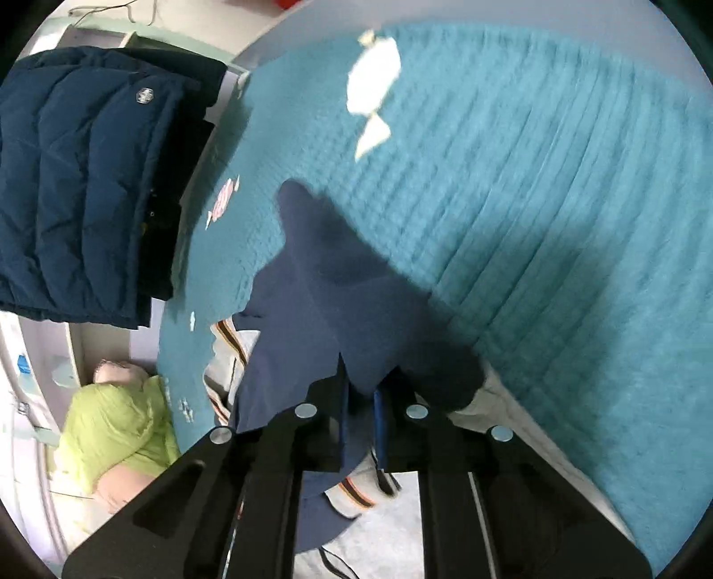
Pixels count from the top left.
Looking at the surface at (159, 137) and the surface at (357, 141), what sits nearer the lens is the surface at (357, 141).
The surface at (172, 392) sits 687 mm from the camera.
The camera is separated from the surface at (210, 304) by 424 mm.
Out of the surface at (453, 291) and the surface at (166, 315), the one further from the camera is the surface at (166, 315).
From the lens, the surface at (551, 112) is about 101 mm away.
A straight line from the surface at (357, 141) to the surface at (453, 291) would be 150 mm long.
